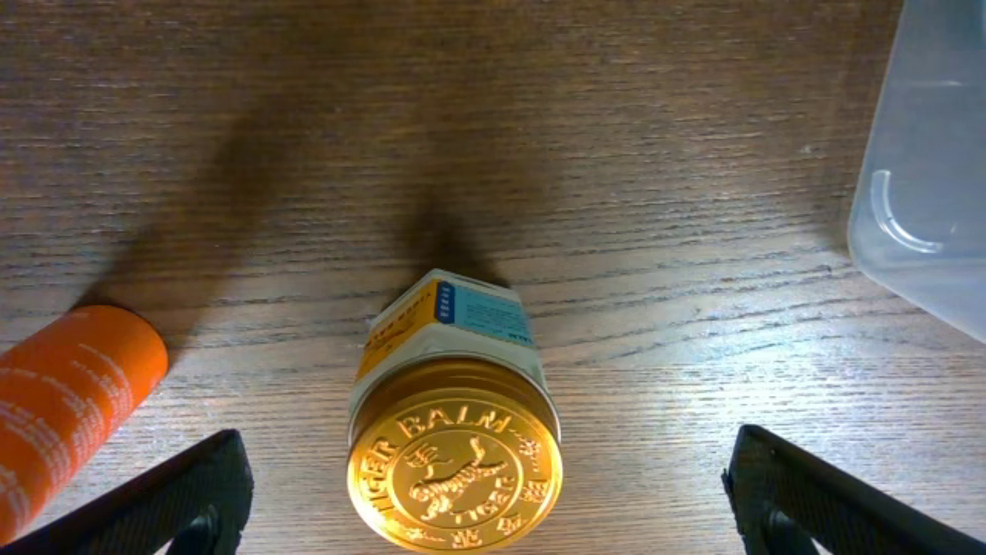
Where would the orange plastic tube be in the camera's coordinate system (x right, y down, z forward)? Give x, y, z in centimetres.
(-8.9, 1.9, 10.8)
